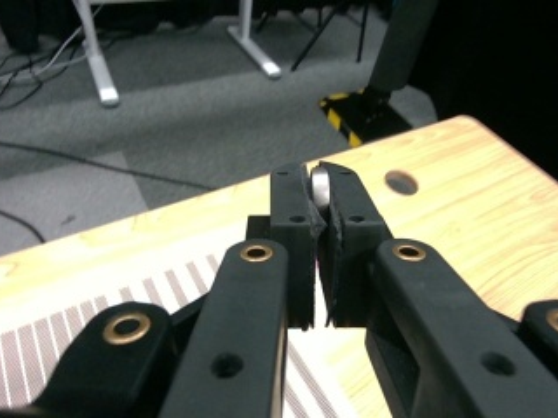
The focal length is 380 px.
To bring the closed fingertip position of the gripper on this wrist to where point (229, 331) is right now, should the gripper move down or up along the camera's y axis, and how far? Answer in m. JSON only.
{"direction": "down", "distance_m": 0.023}

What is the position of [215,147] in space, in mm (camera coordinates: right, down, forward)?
(-252, -246, 1513)

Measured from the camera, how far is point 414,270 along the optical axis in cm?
7.1

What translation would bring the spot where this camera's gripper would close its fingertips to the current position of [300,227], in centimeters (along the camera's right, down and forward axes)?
(-0.2, 0.9, -2.4)

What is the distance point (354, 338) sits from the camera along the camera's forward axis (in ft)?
1.219

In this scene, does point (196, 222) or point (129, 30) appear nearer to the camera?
point (196, 222)

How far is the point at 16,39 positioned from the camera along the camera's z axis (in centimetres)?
170.6

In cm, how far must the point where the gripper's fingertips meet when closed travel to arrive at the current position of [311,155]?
147.5

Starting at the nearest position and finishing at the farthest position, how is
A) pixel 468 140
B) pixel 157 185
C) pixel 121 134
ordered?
pixel 468 140 < pixel 157 185 < pixel 121 134

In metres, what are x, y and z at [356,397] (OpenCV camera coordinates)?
(0.070, 0.169, 0.336)

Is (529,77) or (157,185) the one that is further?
(157,185)

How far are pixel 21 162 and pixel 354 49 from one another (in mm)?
1792

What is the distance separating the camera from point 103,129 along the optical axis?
1498mm

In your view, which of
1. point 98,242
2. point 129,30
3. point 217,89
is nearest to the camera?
point 98,242

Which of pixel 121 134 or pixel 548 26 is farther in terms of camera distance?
pixel 121 134

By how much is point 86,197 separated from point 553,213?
4.189 ft

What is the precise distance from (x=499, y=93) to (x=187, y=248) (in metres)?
1.222

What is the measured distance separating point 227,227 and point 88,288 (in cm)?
15.4

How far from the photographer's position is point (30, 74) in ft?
5.472

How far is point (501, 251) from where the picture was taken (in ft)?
1.549

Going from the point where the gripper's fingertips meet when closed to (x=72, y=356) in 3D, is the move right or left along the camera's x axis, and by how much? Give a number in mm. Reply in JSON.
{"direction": "left", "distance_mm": 37}

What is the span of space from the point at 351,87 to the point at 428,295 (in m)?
2.009

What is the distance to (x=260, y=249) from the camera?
78mm

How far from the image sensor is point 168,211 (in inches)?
17.47

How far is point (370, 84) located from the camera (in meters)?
1.639

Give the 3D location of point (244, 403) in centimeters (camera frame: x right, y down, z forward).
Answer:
(-0.4, 2.4, 4.6)

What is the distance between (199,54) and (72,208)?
110.4 centimetres
